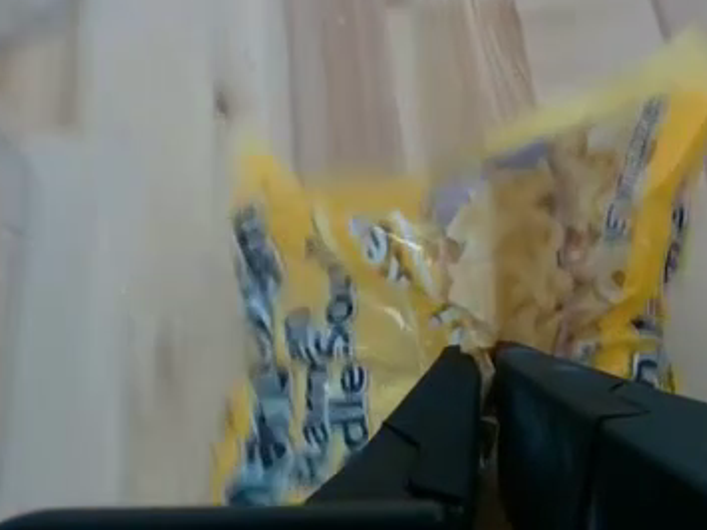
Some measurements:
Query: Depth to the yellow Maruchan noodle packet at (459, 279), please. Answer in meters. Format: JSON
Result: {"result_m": 0.120}
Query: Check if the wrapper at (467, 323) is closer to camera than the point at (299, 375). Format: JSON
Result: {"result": true}
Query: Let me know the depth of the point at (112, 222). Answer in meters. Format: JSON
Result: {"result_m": 0.214}
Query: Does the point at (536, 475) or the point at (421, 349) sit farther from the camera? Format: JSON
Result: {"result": "point at (421, 349)"}
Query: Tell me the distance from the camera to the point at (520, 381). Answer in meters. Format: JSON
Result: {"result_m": 0.085}
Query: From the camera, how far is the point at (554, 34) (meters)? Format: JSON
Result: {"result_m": 0.205}
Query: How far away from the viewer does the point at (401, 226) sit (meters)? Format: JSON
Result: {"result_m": 0.130}
